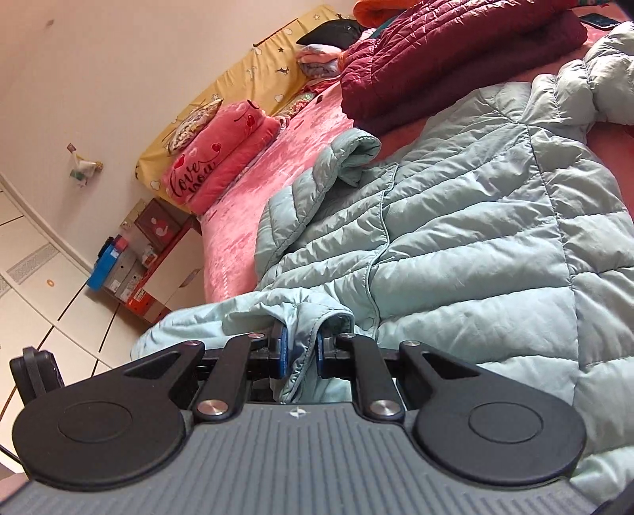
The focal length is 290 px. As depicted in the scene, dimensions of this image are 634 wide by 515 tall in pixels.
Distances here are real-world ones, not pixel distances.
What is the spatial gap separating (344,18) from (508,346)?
8.188 feet

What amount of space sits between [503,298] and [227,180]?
4.507 ft

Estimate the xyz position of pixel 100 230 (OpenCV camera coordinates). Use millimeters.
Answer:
(-1382, -167, 1652)

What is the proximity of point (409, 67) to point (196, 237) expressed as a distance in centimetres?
141.8

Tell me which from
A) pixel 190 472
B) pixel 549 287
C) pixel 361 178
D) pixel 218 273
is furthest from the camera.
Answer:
pixel 218 273

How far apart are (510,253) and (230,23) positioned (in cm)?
220.2

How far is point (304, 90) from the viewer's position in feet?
5.319

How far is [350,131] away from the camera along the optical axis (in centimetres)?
36.4

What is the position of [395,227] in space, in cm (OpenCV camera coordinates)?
(7.9, -2.3, 24.5)

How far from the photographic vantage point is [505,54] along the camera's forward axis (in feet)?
0.909

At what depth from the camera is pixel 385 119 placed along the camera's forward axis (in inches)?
18.64

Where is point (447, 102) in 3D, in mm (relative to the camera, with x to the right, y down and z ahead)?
(235, -249, 392)

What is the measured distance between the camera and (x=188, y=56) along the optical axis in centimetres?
151.0

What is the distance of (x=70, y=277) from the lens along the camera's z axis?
4.550ft

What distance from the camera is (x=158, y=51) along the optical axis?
142.1 centimetres

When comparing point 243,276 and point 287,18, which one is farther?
point 287,18

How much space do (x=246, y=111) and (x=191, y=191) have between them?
468 millimetres

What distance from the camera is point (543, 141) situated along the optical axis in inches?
6.01

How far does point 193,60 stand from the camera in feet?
5.024

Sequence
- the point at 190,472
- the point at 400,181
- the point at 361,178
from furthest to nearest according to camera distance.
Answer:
the point at 361,178 → the point at 400,181 → the point at 190,472

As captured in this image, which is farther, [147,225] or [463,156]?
[147,225]

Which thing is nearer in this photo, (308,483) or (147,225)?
(308,483)

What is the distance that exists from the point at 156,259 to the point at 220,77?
1.246 meters
